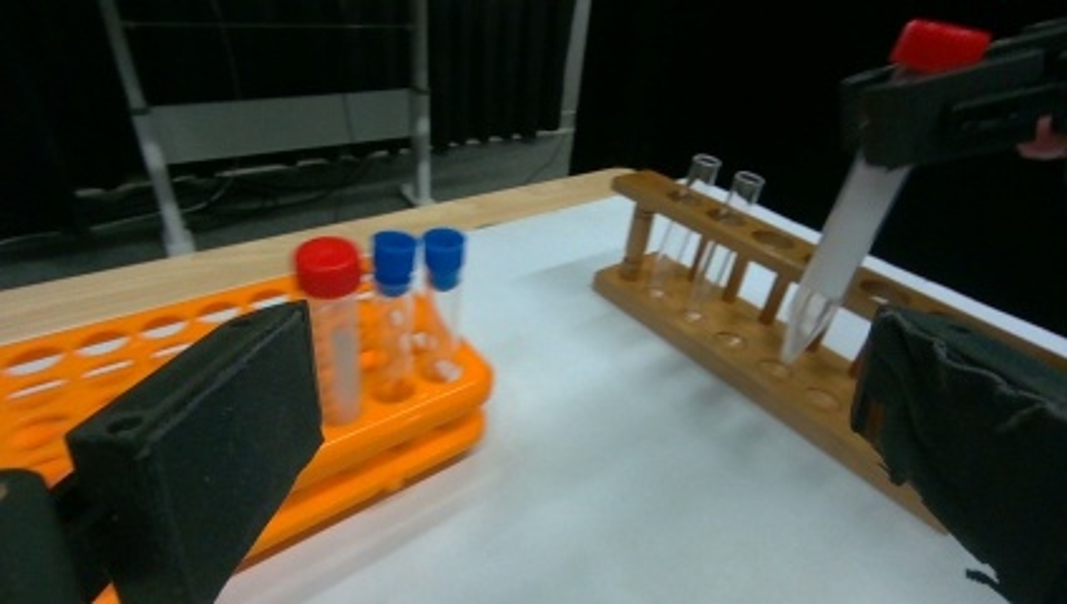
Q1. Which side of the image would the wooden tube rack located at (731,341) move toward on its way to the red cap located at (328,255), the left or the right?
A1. left

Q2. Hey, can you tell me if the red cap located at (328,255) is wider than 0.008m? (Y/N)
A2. Y.

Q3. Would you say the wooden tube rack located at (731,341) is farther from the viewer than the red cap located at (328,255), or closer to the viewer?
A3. farther

